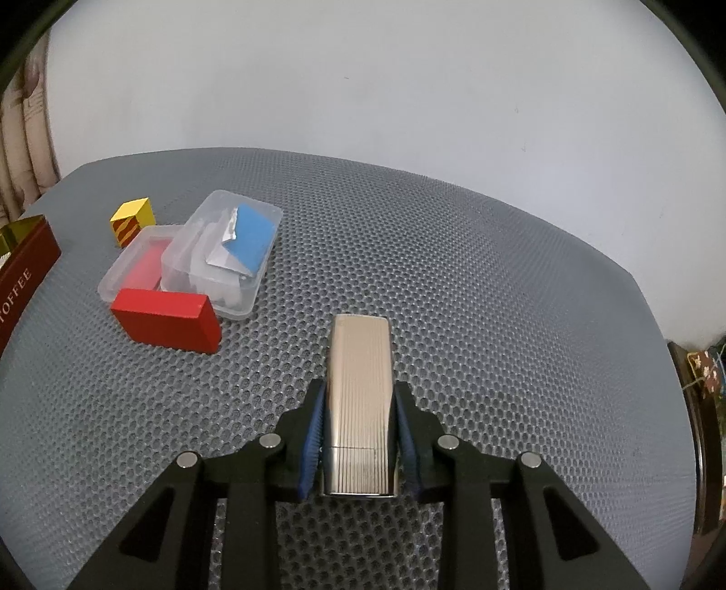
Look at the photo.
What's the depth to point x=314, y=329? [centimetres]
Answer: 15.7
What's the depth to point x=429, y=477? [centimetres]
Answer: 6.3
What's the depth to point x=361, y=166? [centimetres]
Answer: 32.5
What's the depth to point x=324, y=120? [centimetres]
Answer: 30.3
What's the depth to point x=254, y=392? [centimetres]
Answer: 12.7
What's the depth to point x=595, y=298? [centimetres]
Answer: 22.5
